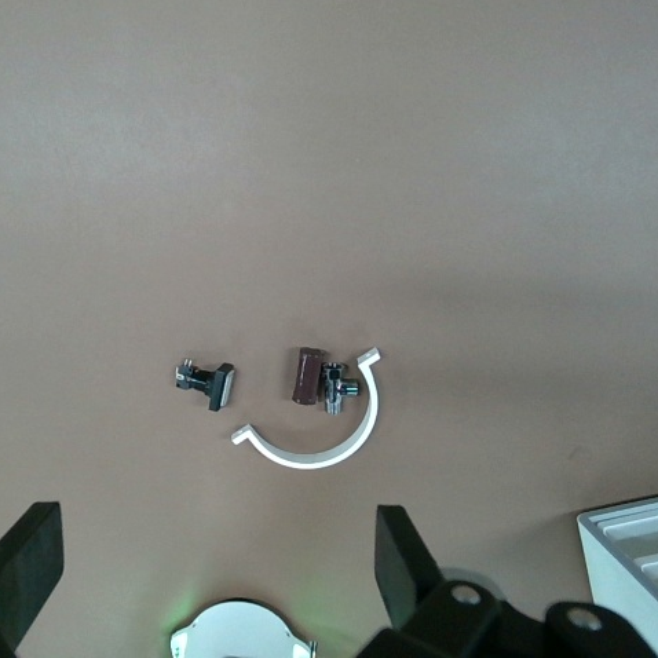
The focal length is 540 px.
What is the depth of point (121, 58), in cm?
55.6
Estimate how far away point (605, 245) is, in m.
0.57
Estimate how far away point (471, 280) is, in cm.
58.6
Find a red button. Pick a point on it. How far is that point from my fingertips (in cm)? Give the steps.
Where the fingertips would meet: at (218, 535), depth ≈ 16.4 cm
Red button: at (304, 376), depth ≈ 60.0 cm
Forward = object depth - fingertip depth = 60.0 - 16.4 = 43.6 cm
Right of the fingertips ≈ 7.0 cm
Down from the fingertips ≈ -1.4 cm
Straight-line distance = √(forward² + right² + down²) = √(43.6² + 7.0² + (-1.4)²) = 44.2 cm
